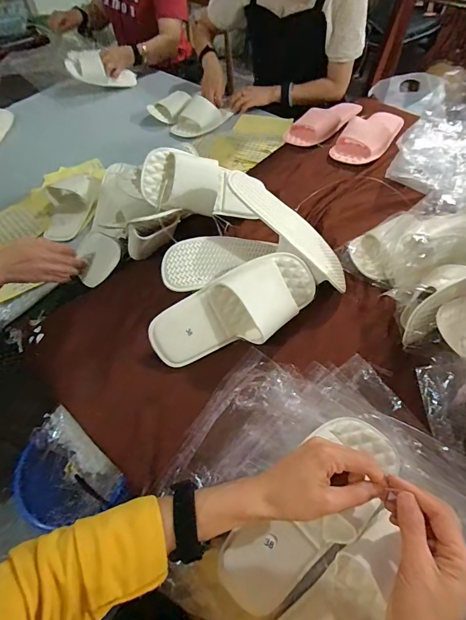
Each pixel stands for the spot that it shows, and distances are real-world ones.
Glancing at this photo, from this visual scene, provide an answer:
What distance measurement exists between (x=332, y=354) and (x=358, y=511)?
0.22m

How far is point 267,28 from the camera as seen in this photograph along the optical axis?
1.06 metres

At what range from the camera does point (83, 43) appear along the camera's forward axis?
4.930 feet

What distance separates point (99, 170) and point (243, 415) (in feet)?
2.71

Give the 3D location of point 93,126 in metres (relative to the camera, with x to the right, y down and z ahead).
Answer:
(-0.539, -0.711, 1.374)

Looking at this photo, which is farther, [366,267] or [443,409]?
[366,267]

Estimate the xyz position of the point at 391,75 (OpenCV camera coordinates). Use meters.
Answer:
(0.546, -0.809, 1.222)

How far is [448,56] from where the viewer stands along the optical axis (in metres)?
1.12

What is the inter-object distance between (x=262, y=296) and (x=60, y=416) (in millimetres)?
308

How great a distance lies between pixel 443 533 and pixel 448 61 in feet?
4.52

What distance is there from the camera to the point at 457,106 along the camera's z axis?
2.660ft

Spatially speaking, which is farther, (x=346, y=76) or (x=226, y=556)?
(x=346, y=76)

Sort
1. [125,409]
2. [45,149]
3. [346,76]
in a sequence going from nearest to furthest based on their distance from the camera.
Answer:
[125,409], [346,76], [45,149]

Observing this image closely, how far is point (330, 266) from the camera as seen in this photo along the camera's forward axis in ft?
1.80

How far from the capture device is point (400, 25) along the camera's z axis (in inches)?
45.28

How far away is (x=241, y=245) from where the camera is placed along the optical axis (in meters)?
0.57

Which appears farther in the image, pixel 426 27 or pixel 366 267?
pixel 426 27

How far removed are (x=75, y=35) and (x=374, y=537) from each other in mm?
1907

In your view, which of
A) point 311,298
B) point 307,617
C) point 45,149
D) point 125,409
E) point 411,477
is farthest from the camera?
point 45,149

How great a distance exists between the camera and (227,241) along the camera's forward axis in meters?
0.57

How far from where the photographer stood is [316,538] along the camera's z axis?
379mm

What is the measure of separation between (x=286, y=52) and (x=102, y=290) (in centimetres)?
97.0

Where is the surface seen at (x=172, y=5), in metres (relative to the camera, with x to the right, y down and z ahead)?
(-0.216, -1.086, 1.264)
